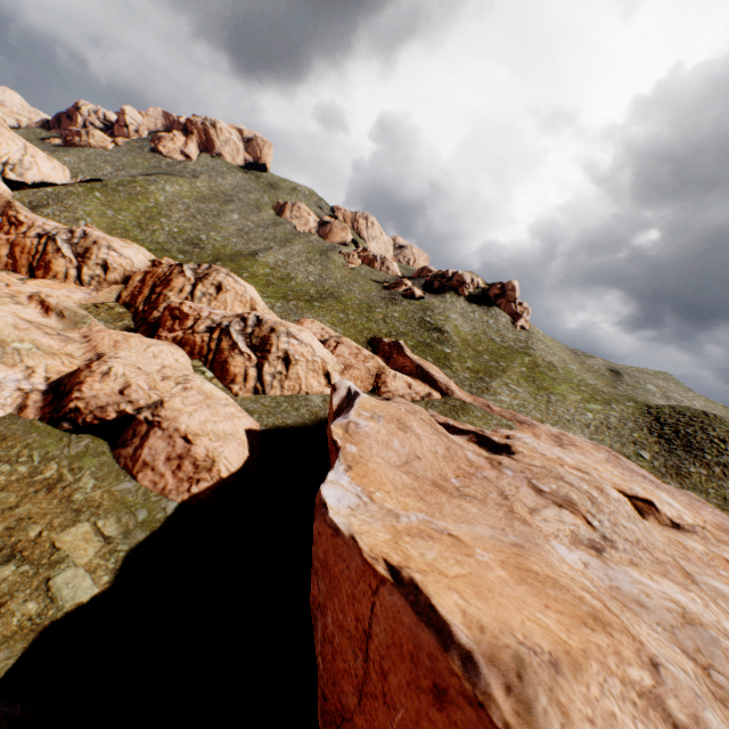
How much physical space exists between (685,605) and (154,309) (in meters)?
48.1

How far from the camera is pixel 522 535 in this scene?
15.2 meters

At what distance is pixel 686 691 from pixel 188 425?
24.7 metres

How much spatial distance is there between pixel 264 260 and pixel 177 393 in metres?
54.2

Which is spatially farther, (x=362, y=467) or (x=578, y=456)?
(x=578, y=456)

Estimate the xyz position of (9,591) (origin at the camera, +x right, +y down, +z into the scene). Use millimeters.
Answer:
(-14487, 9279, 14883)

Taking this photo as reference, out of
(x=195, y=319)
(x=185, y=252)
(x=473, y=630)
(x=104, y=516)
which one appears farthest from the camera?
(x=185, y=252)

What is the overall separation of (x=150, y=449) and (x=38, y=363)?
37.5ft

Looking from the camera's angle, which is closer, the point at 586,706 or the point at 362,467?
the point at 586,706

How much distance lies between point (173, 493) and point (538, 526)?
19.5 meters

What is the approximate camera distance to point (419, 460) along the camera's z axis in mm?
20641

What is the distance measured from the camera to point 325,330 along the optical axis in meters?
46.2

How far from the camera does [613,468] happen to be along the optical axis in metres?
32.4

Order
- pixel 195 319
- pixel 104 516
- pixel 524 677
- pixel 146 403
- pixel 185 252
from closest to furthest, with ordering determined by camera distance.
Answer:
pixel 524 677 → pixel 104 516 → pixel 146 403 → pixel 195 319 → pixel 185 252

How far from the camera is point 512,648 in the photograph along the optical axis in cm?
770

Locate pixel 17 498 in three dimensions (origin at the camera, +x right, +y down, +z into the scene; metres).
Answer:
(-17.86, 6.89, 18.77)

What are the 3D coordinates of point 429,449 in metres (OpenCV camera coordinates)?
(3.92, 5.08, 21.81)

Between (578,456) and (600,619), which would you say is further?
(578,456)

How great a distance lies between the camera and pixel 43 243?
149ft

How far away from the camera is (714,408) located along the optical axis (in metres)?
71.3

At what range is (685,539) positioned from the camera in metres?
23.8

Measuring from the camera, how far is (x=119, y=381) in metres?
25.3

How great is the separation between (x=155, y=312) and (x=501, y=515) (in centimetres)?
4018
